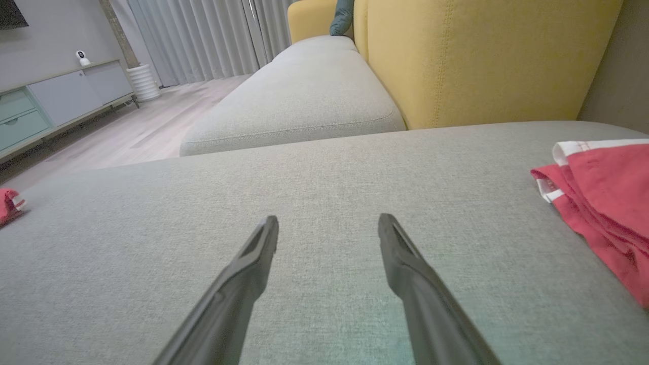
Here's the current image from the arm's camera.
1. Can you tell how far pixel (416, 110) is from the camera? (in centimetres)
53.7 centimetres.
2. Figure out whether pixel (139, 39) or the cabinet at (56, 102) is nearer the camera.
The cabinet at (56, 102).
3. How far would I have to move to get from pixel (575, 332) to the cabinet at (56, 102) in a straight line? (in centimetres)
293.5 centimetres.
4. Please compare pixel (234, 68) and pixel (158, 201) and say which is nearer to the camera.
Pixel (158, 201).
5. Estimate depth: pixel (532, 37). (in centimetres)
38.3 centimetres.
6. Which is the far one, pixel (311, 73) or pixel (575, 332)?
Pixel (311, 73).
